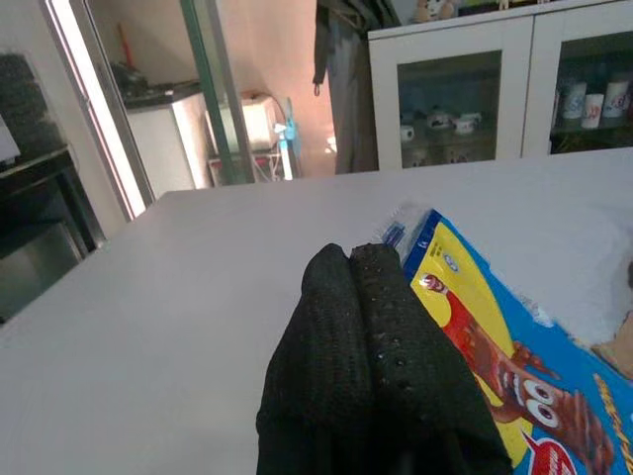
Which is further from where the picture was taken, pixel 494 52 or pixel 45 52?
pixel 45 52

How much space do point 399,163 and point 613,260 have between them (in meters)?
0.71

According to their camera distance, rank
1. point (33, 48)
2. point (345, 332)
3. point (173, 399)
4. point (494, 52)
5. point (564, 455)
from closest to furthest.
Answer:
point (345, 332), point (564, 455), point (173, 399), point (494, 52), point (33, 48)

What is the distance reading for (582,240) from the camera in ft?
1.17

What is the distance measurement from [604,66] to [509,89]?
226mm

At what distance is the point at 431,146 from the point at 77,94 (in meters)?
1.07

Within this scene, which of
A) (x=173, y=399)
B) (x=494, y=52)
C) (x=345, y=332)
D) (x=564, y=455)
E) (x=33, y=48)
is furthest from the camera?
(x=33, y=48)

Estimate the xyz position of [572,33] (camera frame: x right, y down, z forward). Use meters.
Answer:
(0.549, -0.437, 0.852)

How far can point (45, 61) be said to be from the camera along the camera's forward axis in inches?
44.42

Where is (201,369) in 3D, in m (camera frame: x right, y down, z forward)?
(-0.082, 0.094, 0.287)

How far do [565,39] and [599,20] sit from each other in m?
0.07

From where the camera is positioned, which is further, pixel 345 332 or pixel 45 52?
pixel 45 52

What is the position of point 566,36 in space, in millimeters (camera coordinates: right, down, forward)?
(538, -433, 855)

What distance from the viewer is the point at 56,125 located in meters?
1.11

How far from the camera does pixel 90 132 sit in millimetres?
1288

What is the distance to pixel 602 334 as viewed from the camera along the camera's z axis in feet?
0.84

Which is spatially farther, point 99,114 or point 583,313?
point 99,114

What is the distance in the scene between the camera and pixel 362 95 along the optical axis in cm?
105.1

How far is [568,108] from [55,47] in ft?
4.59

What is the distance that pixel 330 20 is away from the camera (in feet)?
3.61

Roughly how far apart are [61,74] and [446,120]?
43.53 inches

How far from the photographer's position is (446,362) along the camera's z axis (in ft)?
0.20

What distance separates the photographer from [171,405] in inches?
10.29
